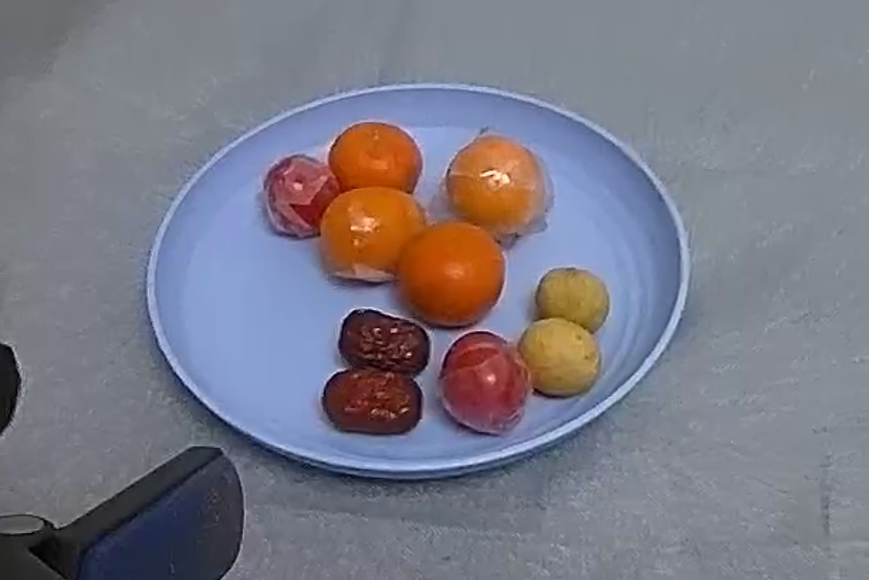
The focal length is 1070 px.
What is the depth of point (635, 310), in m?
0.383
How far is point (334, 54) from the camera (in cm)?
51.9
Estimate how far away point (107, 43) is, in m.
0.487
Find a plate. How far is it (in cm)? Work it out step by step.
Position in the image: (226, 312)
Opposite edges: (145, 282), (689, 282)
Span in pixels = 689 - 145 = 544 px
Actual span ≈ 20.0 cm
Depth = focal length × actual span / span in pixels = 1070 × 20.0 / 544 = 39.3 cm
